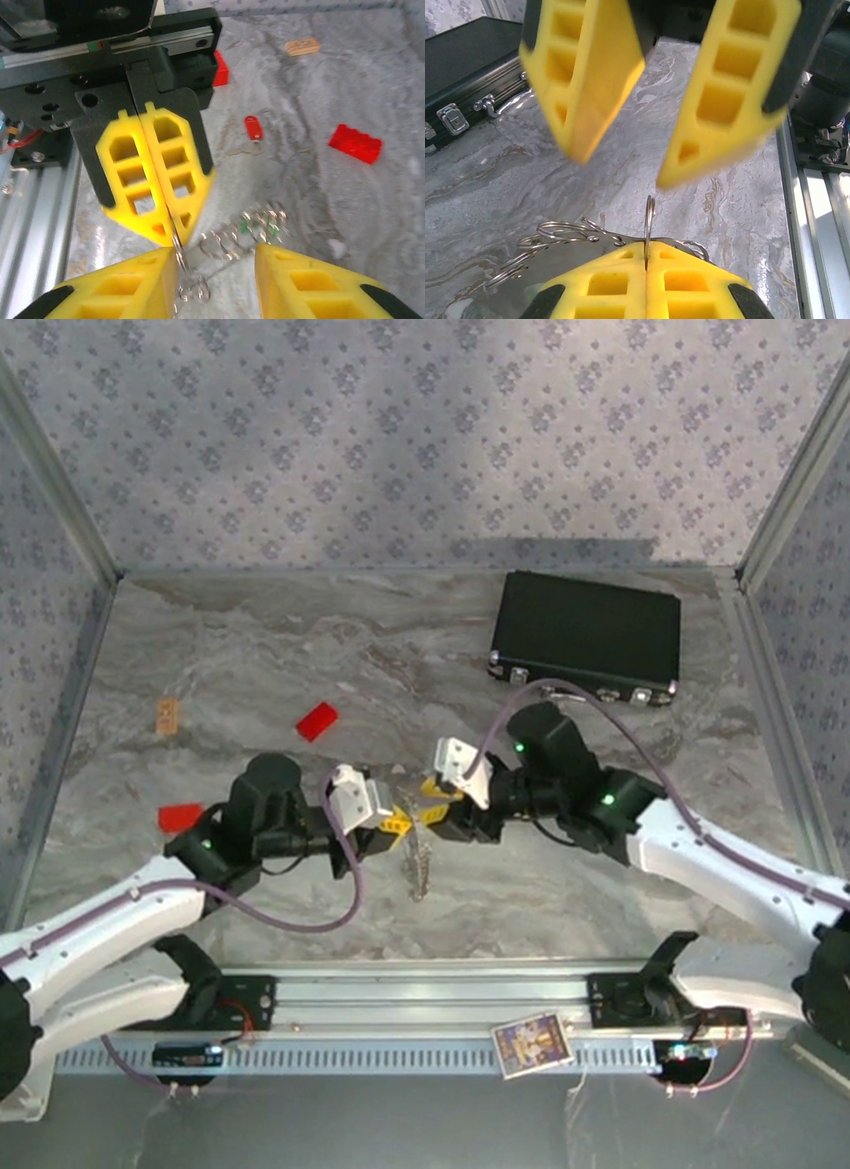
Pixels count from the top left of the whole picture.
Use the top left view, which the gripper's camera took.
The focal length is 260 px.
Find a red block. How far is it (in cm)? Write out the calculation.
Location: (355, 143)
Opposite edges: (351, 155), (361, 132)
Apparent size = √((361 − 351)² + (155 − 132)²) = 25 px
Physical size ≈ 3.4 cm
Distance = focal length × physical size ÷ apparent size = 260 × 3.4 ÷ 25 = 35.4 cm
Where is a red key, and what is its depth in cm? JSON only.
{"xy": [252, 127], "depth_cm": 38.4}
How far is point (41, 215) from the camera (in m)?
0.299
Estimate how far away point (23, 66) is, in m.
0.098
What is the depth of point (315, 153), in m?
0.363
